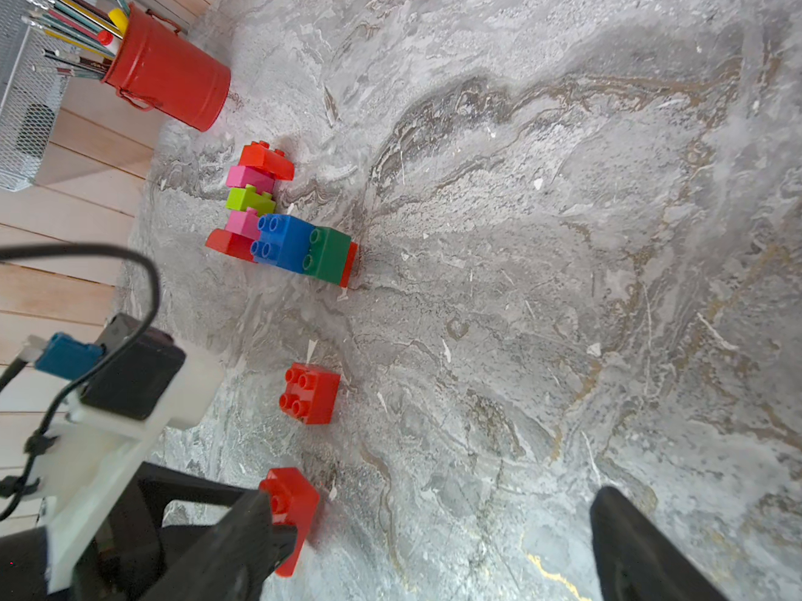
Horizontally, the blue brick located at <281, 246> falls on this side of the gripper in the photo: left
Best lateral move for the gripper to line up with the dark green brick located at <325, 259>: left.
